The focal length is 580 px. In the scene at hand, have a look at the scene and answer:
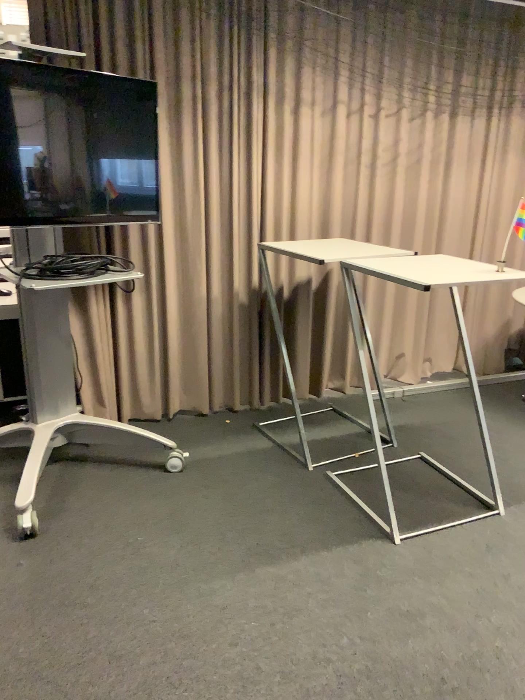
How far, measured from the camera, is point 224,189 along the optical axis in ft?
10.7

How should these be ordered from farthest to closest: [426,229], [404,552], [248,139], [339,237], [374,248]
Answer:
[426,229] > [339,237] > [248,139] > [374,248] > [404,552]

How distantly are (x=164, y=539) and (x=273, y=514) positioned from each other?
50 centimetres

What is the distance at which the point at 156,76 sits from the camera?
9.71ft

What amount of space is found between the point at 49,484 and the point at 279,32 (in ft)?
8.63

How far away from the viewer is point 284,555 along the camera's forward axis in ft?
7.66

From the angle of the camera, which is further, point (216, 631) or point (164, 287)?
point (164, 287)

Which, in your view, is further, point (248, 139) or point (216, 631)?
point (248, 139)

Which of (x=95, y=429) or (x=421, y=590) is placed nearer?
(x=421, y=590)

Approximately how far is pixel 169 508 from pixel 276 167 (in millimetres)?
1970

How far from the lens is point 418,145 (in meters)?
3.66

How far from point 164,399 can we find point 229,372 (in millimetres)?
434

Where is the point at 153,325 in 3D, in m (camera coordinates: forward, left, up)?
(3.36, 0.62, 0.10)

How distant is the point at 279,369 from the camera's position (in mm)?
3746

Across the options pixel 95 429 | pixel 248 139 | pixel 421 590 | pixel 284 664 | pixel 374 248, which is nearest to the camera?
pixel 284 664

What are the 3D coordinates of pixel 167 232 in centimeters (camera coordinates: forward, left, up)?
(321, 52, 61)

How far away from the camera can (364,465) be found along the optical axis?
3.01m

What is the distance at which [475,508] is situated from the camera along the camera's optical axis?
2.68 m

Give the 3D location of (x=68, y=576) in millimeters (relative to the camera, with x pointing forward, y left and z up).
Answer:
(2184, 724, -880)

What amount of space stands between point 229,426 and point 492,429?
5.15ft

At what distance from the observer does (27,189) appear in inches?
96.1

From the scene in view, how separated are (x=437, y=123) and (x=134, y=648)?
131 inches

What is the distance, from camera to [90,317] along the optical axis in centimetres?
315
